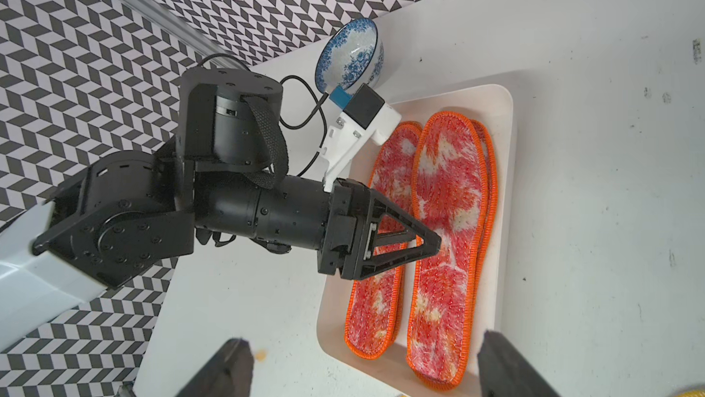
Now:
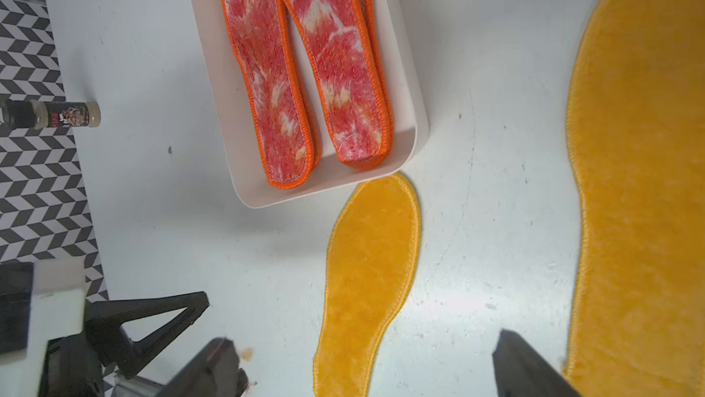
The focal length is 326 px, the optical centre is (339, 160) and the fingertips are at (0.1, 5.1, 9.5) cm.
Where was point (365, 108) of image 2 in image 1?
[450, 339]
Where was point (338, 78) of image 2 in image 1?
[435, 298]
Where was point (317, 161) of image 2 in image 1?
[390, 347]
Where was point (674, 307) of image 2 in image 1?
out of view
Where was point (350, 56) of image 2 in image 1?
[452, 290]
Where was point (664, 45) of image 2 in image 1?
out of view
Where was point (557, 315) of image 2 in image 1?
out of view
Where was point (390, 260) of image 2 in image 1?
out of view
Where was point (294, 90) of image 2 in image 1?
[396, 281]
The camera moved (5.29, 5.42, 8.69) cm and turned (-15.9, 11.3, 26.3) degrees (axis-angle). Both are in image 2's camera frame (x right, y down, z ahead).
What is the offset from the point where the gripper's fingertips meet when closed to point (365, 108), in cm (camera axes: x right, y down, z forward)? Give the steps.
Same point in image 1: (450, 339)
Lens distortion: small, but non-square pixels can throw off triangulation
Depth ≈ 23.6 cm
Right of the camera ≈ 1.9 cm
Down from the camera ≈ -3.5 cm
From the fingertips = (right, down, depth) - fingertips = (1.9, -3.5, 23.6) - (0.1, 5.1, 9.5) = (1.8, -8.6, 14.1) cm
If I closed now, would that point be between the fingertips? no
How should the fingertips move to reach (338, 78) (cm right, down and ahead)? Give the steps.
Same point in image 1: (435, 298)
Lens distortion: small, but non-square pixels can throw off triangulation
Depth ≈ 24.7 cm
Right of the camera ≈ -0.1 cm
Down from the camera ≈ -5.8 cm
From the fingertips = (right, down, depth) - fingertips = (-0.1, -5.8, 24.7) - (0.1, 5.1, 9.5) = (-0.2, -10.9, 15.2) cm
If I closed now, would that point be between the fingertips? no
